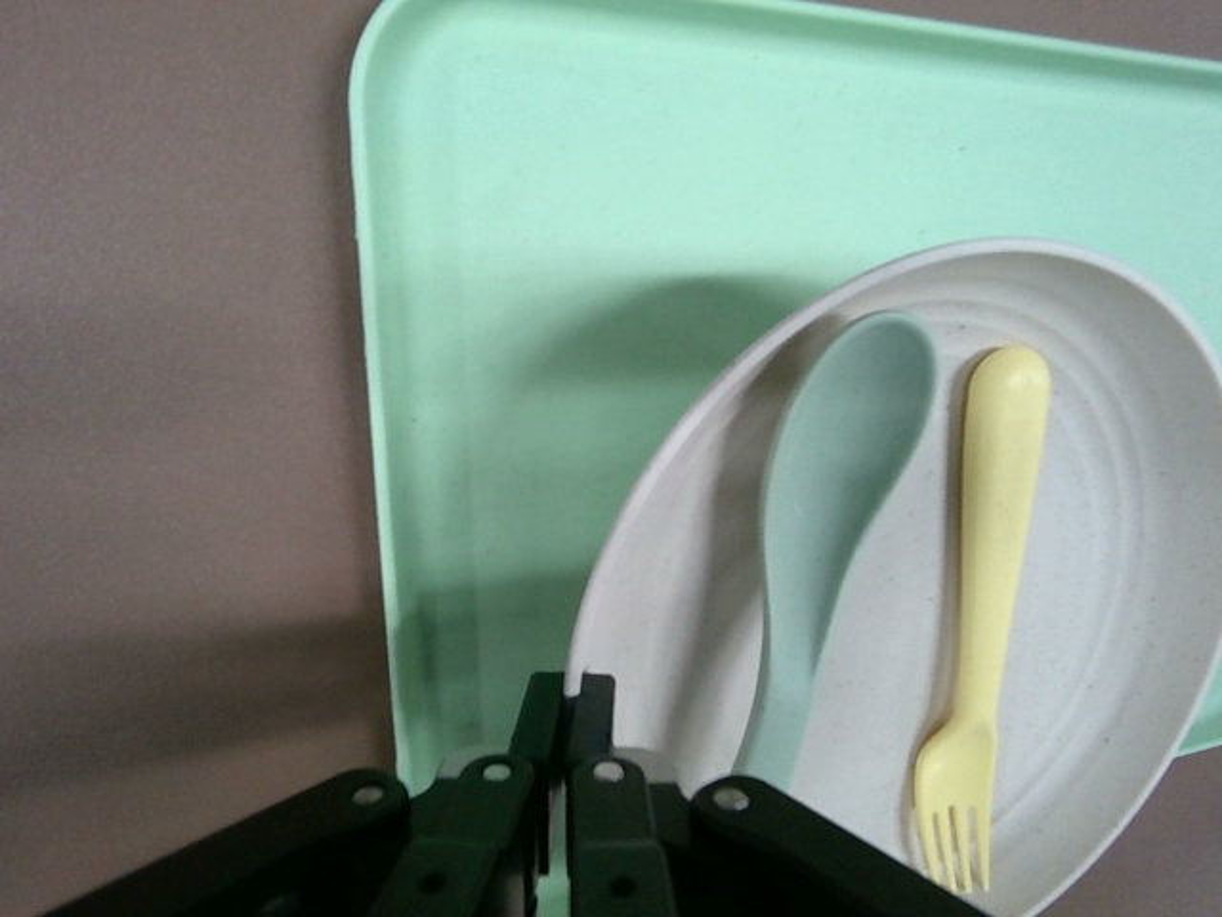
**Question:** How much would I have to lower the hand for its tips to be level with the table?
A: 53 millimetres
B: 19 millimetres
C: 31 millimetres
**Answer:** A

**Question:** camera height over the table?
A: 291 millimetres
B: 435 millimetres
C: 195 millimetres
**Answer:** C

